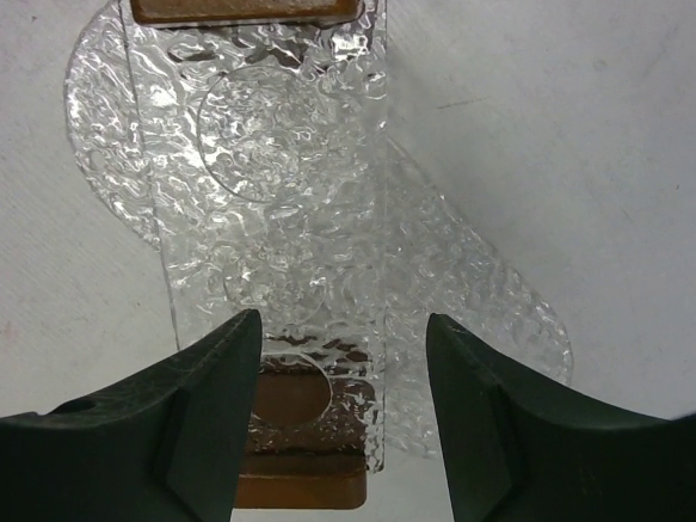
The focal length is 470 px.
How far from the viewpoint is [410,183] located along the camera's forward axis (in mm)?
214

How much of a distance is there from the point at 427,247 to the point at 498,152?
0.05m

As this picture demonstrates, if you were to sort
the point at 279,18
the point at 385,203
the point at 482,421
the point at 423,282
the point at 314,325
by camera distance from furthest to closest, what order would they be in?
1. the point at 423,282
2. the point at 385,203
3. the point at 314,325
4. the point at 279,18
5. the point at 482,421

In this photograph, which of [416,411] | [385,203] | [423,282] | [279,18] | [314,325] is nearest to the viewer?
[279,18]

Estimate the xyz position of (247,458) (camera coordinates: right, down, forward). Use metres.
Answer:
(-0.038, 0.075, 0.177)

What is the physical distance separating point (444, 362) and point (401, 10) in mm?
145

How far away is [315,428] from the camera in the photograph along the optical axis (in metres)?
0.17

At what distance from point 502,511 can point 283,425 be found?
4.36 inches

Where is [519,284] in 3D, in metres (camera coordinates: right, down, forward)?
(0.084, 0.012, 0.230)

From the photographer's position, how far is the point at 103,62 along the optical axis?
0.663 ft

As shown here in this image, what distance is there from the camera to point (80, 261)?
0.780ft

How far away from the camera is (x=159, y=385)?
8.7 centimetres

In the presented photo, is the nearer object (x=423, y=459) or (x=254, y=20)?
(x=254, y=20)

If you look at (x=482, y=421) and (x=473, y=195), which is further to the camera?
(x=473, y=195)

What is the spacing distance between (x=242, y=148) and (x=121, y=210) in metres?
0.11

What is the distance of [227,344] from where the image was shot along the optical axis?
4.42 inches

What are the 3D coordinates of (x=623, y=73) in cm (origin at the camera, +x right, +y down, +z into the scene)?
(11.5, -7.8, 19.4)

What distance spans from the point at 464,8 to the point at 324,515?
0.29 metres

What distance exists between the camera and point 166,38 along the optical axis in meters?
0.13

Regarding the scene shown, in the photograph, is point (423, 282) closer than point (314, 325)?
No

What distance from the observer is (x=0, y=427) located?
0.137 ft

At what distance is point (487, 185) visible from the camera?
21.4cm

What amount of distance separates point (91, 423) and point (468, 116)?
186 mm
